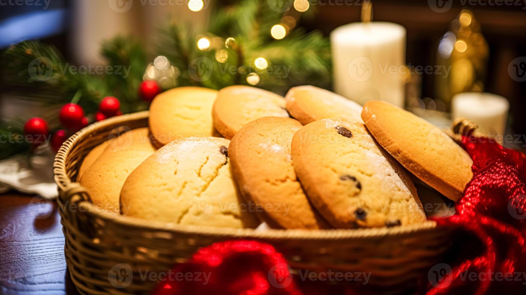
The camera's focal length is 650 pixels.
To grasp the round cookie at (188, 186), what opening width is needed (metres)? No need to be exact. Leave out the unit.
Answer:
0.07
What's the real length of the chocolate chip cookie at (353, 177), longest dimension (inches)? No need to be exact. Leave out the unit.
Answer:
4
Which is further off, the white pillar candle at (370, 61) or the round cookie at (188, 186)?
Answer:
white pillar candle
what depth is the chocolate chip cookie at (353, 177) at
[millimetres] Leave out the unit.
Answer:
396
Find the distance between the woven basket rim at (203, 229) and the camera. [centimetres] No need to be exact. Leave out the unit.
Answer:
35
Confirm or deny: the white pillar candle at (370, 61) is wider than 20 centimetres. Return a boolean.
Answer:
False
